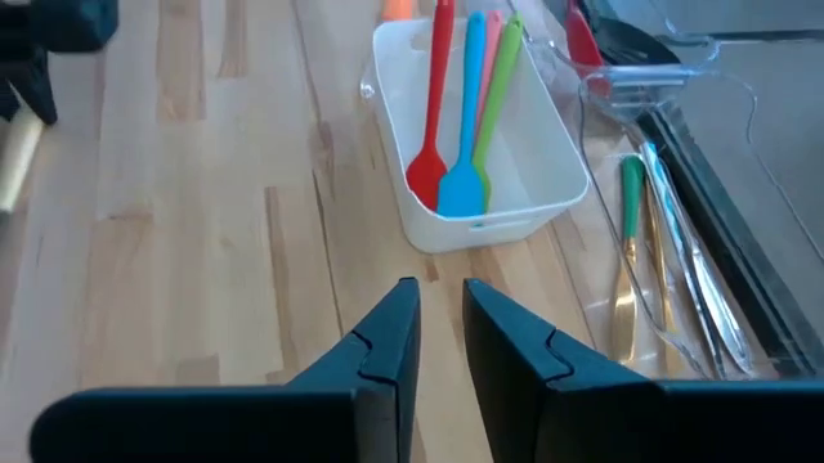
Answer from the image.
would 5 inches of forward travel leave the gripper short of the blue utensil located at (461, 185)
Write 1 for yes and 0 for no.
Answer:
1
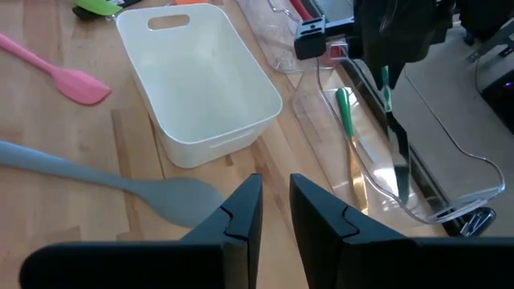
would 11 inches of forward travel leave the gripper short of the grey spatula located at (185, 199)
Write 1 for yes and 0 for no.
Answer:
0
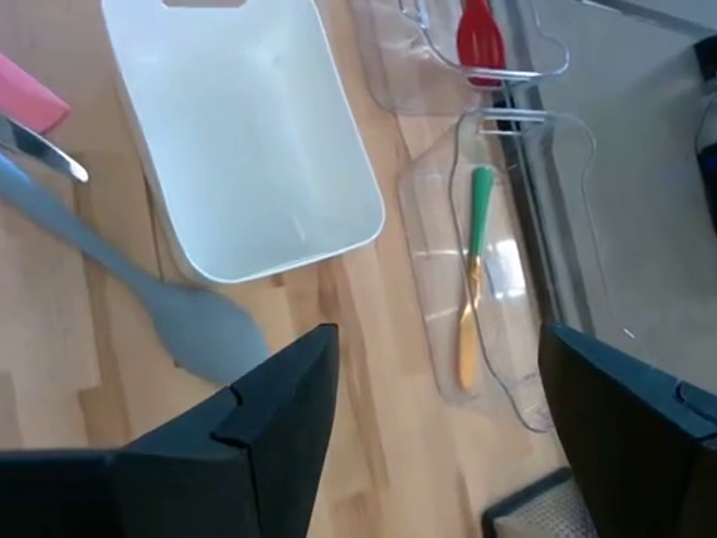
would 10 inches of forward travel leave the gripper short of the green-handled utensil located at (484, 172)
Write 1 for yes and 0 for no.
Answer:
1
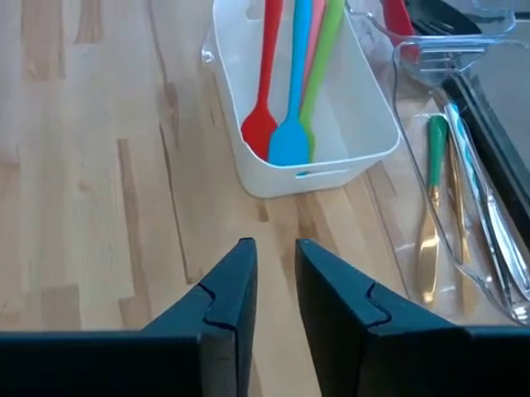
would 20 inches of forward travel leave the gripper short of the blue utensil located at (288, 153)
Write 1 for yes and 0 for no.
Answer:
0
